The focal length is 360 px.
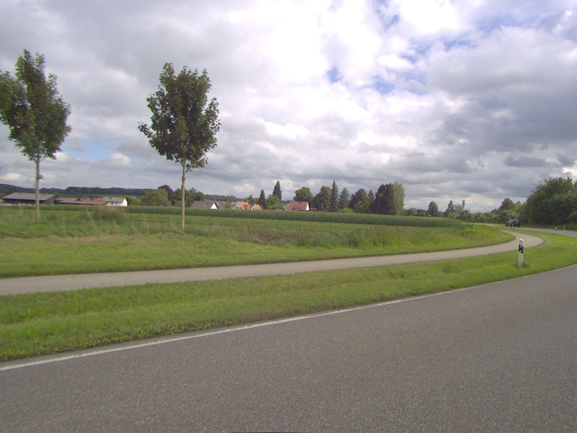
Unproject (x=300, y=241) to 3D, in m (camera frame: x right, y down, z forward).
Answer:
(0.57, 1.24, 18.28)

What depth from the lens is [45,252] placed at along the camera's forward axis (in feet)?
34.8

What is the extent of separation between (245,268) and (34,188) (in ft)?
40.6

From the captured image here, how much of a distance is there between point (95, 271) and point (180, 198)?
620 centimetres

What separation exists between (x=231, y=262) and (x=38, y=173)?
37.2 ft

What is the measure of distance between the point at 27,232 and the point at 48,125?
6210mm

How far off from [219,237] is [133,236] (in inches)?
138

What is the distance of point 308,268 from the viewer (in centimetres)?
1077

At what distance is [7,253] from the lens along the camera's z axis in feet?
32.6

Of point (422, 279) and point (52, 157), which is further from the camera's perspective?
point (52, 157)

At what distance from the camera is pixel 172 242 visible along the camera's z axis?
528 inches

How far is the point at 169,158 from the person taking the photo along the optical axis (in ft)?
50.3

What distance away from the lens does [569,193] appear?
79.1m

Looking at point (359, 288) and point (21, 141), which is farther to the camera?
point (21, 141)

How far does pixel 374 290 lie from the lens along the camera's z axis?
25.2ft

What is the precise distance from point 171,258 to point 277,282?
14.2 ft

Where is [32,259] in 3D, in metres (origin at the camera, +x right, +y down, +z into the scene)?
(-7.19, 1.17, 9.61)

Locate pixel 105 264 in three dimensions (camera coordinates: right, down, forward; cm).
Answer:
(-538, 136, 1018)

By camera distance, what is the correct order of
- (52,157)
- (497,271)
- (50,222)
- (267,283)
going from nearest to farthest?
(267,283)
(497,271)
(50,222)
(52,157)

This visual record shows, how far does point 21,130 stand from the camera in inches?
586

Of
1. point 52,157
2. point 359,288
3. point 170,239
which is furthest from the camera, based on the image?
point 52,157

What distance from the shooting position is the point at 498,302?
6.97m

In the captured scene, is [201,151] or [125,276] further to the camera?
[201,151]
